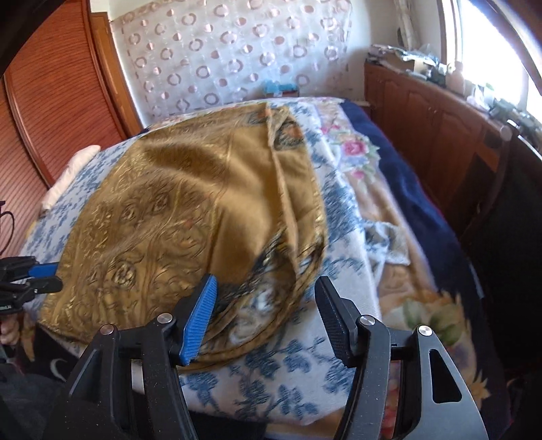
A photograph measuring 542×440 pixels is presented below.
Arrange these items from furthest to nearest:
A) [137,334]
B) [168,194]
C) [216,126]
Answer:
[216,126] → [168,194] → [137,334]

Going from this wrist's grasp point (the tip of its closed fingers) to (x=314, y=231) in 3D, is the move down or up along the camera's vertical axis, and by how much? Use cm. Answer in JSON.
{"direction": "up", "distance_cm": 3.2}

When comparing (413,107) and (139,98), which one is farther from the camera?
(139,98)

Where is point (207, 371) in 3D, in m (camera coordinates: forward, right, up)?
(0.099, -0.035, -0.088)

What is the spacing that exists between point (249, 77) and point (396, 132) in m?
1.432

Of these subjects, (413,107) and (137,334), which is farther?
(413,107)

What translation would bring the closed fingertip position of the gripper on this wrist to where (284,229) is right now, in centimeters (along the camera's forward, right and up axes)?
(0.0, 1.1, 3.3)

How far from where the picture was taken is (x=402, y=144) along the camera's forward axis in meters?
1.242

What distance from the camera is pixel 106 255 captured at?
139 mm

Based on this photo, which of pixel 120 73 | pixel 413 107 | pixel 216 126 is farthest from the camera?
pixel 120 73

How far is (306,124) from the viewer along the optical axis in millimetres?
286

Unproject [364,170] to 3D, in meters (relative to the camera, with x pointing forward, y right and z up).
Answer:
(0.621, 0.329, 0.180)

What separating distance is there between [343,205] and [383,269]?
295 mm

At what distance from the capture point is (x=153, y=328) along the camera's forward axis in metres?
0.066

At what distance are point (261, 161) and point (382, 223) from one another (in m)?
0.360

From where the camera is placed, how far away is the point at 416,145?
1.060 metres

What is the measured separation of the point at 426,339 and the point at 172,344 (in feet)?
0.317

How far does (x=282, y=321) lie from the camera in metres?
0.113

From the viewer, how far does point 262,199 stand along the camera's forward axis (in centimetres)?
15.5

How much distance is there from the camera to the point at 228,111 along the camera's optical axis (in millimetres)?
312

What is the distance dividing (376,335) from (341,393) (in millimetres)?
55

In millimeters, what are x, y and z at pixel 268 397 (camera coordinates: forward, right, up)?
(85, 2, -95)

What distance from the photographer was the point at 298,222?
0.489 ft

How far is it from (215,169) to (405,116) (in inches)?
61.86

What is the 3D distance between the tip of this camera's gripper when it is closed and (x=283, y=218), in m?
0.042

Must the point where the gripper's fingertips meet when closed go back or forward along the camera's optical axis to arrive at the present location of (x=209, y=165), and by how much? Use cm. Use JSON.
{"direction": "forward", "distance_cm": 5.6}
